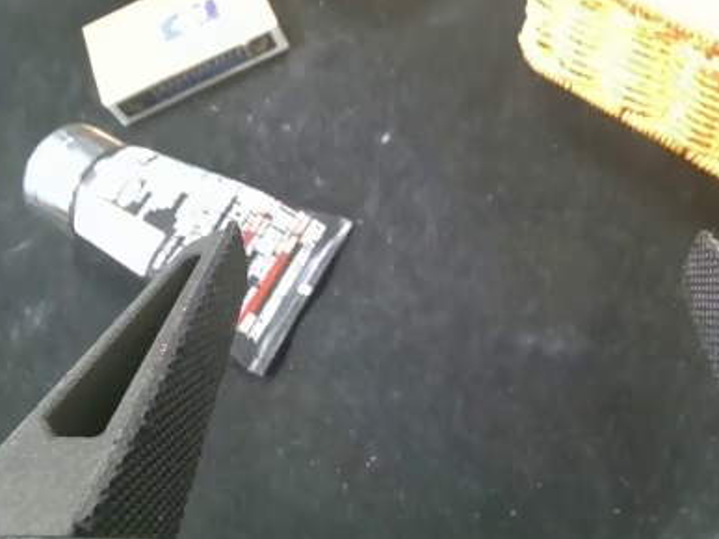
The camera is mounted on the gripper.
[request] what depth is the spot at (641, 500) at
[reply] Depth: 19.7 cm.
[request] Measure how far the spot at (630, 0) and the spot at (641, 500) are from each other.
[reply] It comes to 17.6 cm.
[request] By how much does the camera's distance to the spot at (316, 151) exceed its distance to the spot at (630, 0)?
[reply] By about 8.8 cm.
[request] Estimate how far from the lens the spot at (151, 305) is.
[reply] Roughly 10.0 cm.
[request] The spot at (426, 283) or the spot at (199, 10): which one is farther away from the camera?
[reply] The spot at (199, 10) is more distant.
